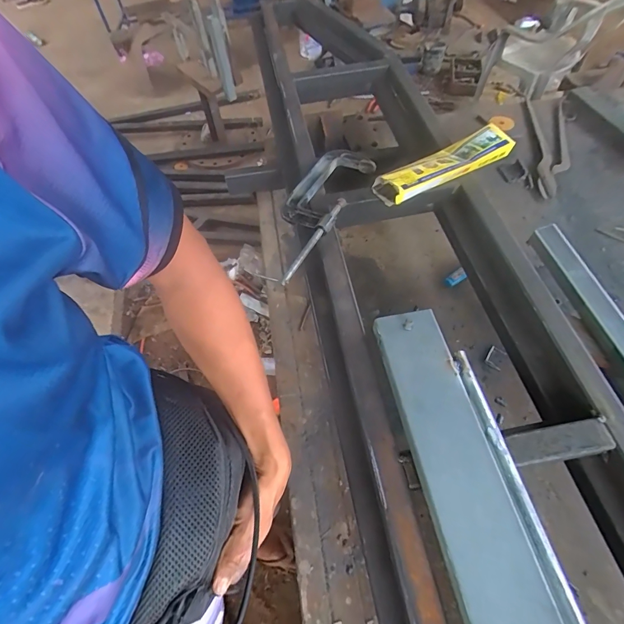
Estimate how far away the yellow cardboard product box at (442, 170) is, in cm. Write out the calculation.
Edges: (377, 198), (508, 135)
Actual size ≈ 29.8 cm
Apparent size = sqrt((508 - 377)^2 + (198 - 135)^2) = 145 px
Focal length ≈ 370 px
Depth = focal length * actual size / apparent size = 370 * 29.8 / 145 = 76.0 cm
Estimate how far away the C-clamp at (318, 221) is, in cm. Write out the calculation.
Edges: (374, 161), (281, 283)
Actual size ≈ 30.0 cm
Apparent size = sqrt((374 - 281)^2 + (283 - 161)^2) = 153 px
Depth = focal length * actual size / apparent size = 370 * 30.0 / 153 = 72.5 cm
